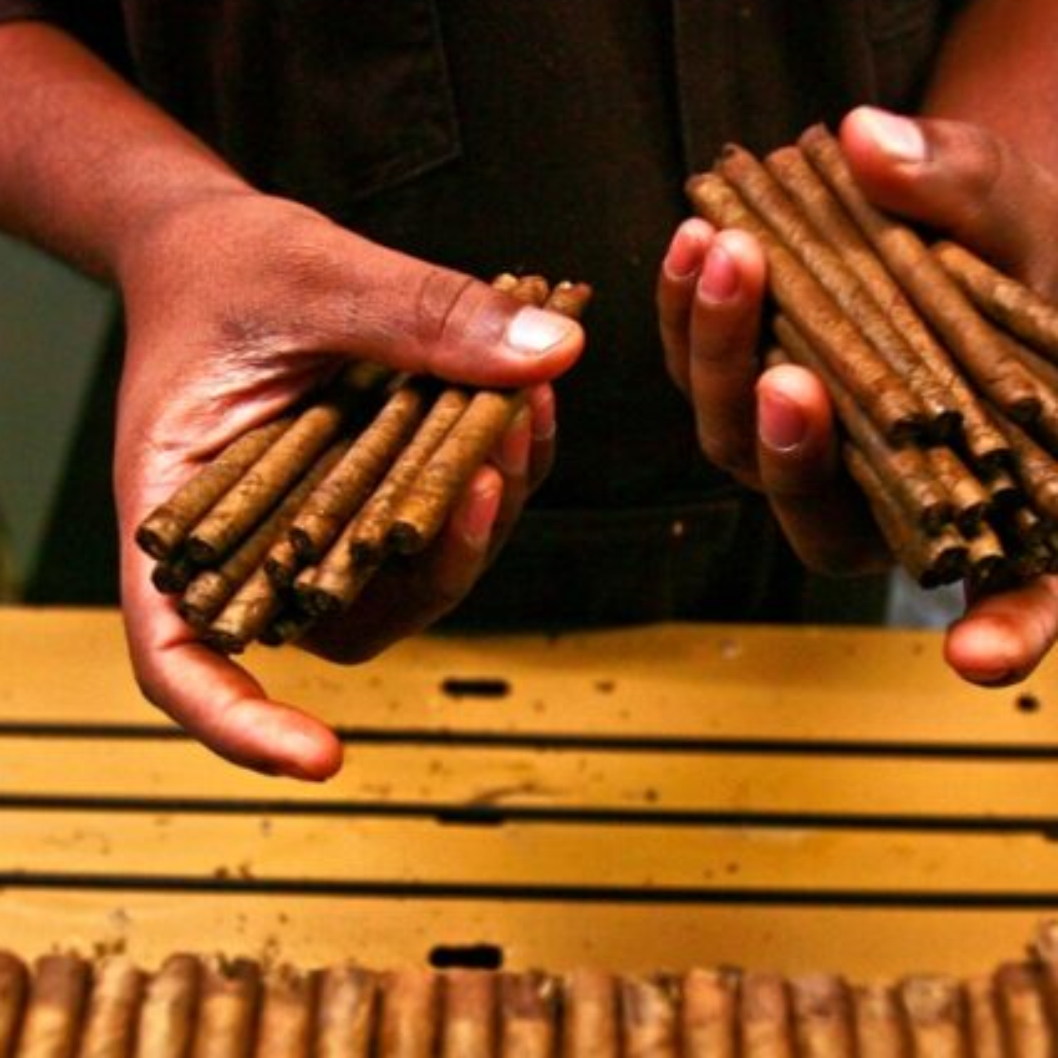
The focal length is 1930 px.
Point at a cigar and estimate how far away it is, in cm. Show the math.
Position in the image: (929, 287)
Opposite edges: (807, 130), (1031, 416)
Span in pixels = sqrt((1031 - 807)^2 + (416 - 130)^2) = 363 px
True span: about 8.7 cm
Distance from the camera = focal length * true span / span in pixels = 1930 * 8.7 / 363 = 46.3 cm
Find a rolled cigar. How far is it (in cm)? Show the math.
Position in the image: (840, 282)
Opposite edges: (725, 145), (954, 421)
Span in pixels = sqrt((954 - 725)^2 + (421 - 145)^2) = 359 px
True span: about 8.8 cm
Distance from the camera = focal length * true span / span in pixels = 1930 * 8.8 / 359 = 47.3 cm
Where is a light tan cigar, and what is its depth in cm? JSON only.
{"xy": [1044, 324], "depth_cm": 44.7}
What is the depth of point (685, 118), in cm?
52.7
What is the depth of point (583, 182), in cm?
53.1
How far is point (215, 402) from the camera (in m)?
0.484
